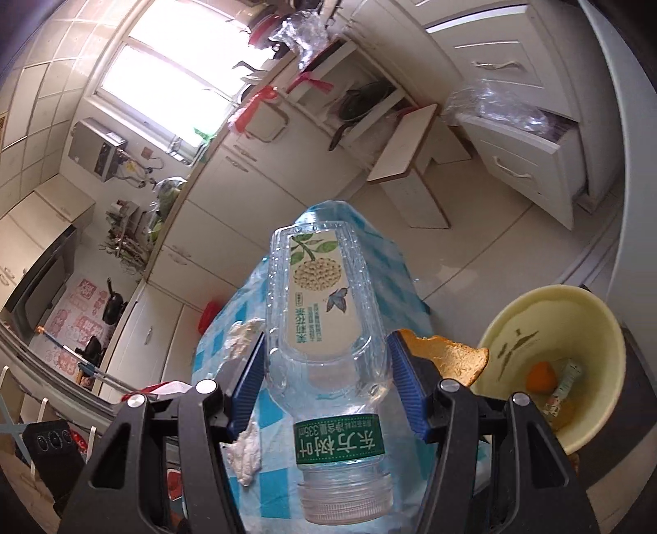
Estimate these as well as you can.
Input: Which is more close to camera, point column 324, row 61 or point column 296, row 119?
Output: point column 324, row 61
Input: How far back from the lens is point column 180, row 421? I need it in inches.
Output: approx. 2 inches
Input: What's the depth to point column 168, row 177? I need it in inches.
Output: approx. 60 inches
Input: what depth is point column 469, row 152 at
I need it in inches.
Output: approx. 30 inches
